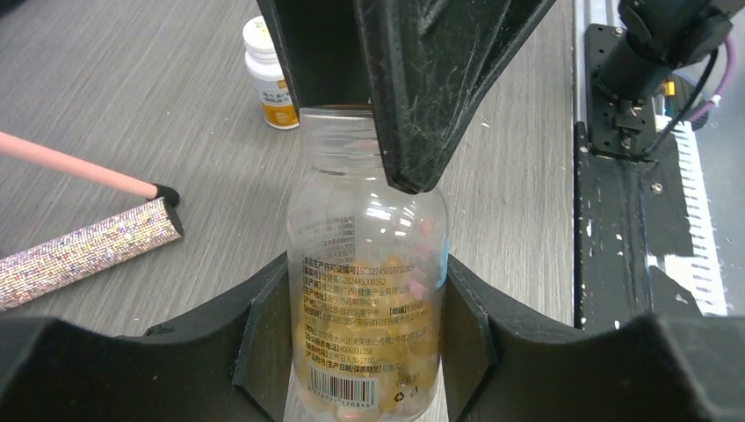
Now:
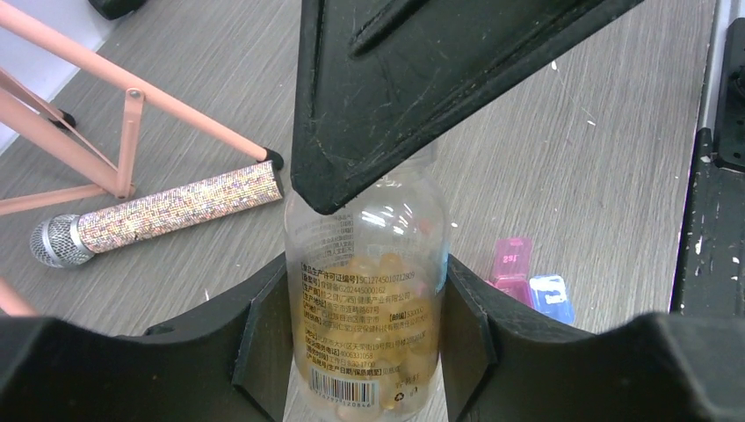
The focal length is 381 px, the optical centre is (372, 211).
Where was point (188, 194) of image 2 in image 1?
[62, 248]
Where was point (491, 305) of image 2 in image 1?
on the gripper
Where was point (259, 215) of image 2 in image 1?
[157, 259]
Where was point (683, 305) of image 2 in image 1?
[583, 285]
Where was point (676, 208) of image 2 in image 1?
[567, 197]
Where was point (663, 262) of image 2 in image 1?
[563, 248]
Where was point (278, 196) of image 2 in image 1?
[175, 235]
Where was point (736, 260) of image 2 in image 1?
[619, 237]
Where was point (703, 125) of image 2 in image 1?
[577, 119]
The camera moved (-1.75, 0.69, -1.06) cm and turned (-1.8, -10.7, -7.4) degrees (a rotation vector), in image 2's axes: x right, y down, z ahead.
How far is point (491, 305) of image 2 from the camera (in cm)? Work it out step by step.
Same point in image 1: it moves with the camera, so can't triangulate
Depth ≈ 9.0 cm
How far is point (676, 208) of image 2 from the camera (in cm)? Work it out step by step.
Same point in image 1: (567, 197)
Lens distortion: small
With the camera's turn undone = (567, 197) rotated by (1.8, 10.7, 7.4) degrees = (669, 216)
Disparity in y = 216 − 208 = 8 px, too small to triangulate
Depth ≈ 34.9 cm
